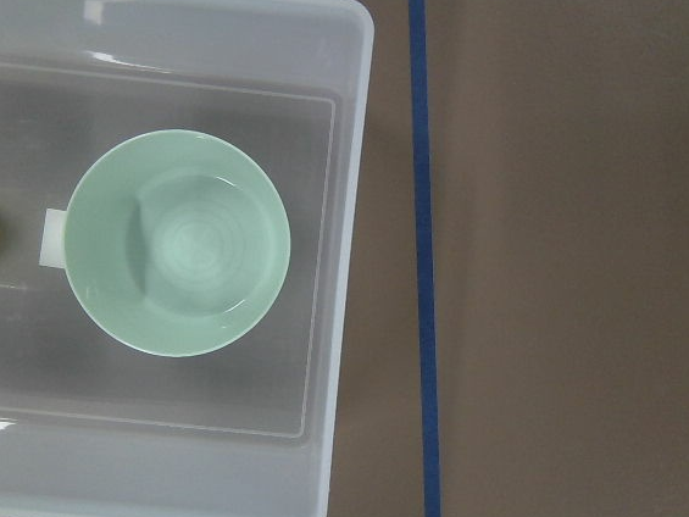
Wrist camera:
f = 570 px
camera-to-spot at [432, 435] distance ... 34.7cm
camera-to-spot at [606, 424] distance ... 34.9cm
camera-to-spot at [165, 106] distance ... 34.8cm
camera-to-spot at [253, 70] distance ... 33.8cm
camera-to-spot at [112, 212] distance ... 33.3cm
